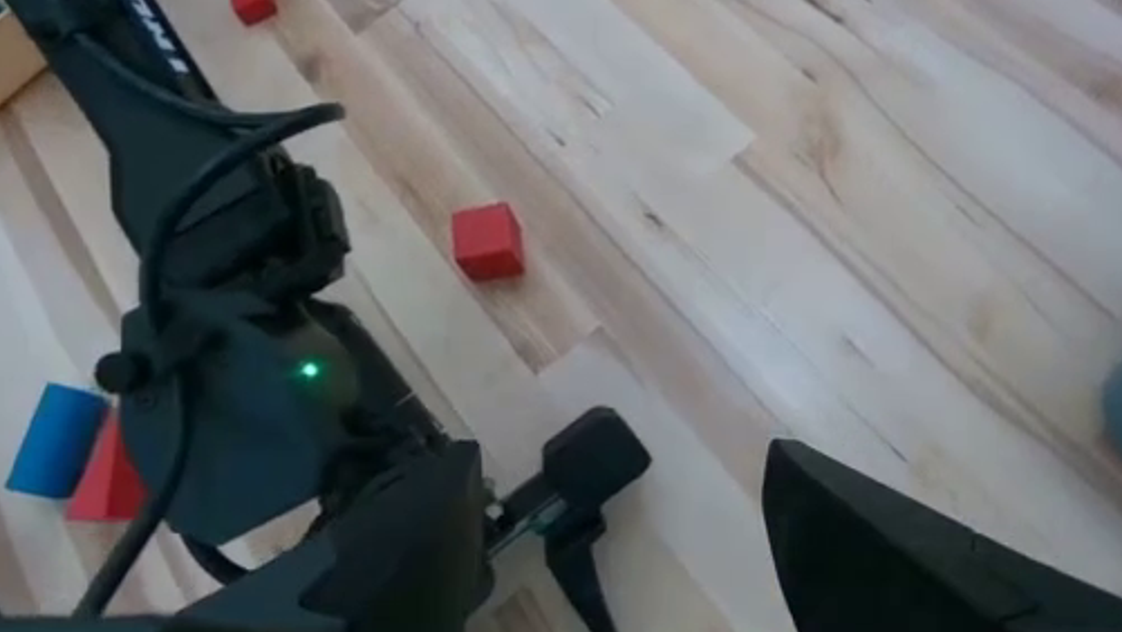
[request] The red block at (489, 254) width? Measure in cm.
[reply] 3.6 centimetres.
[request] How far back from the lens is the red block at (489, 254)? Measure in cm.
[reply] 37.6 centimetres.
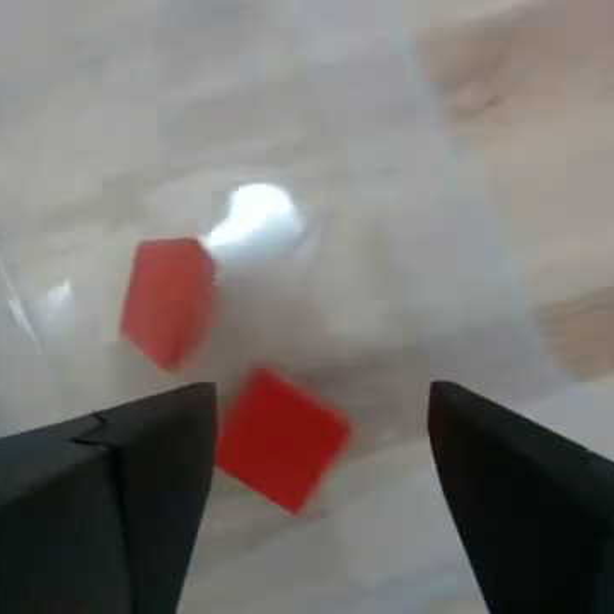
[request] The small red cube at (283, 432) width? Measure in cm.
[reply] 3.0 centimetres.
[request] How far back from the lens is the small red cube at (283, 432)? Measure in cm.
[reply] 15.0 centimetres.
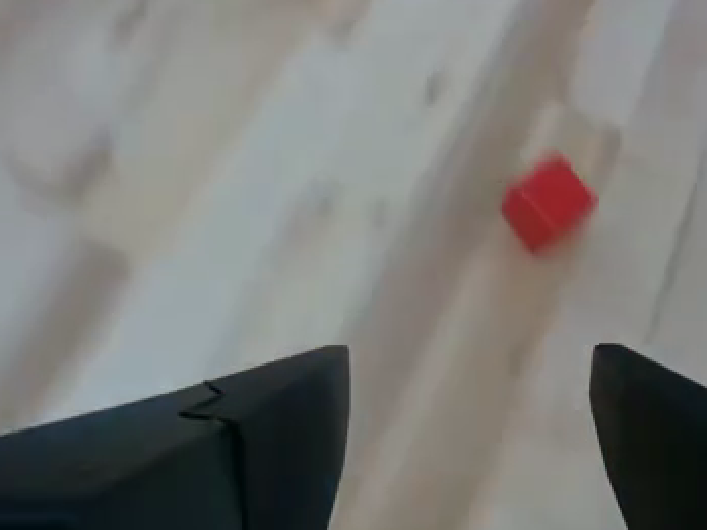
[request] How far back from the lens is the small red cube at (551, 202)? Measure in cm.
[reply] 29.7 centimetres.
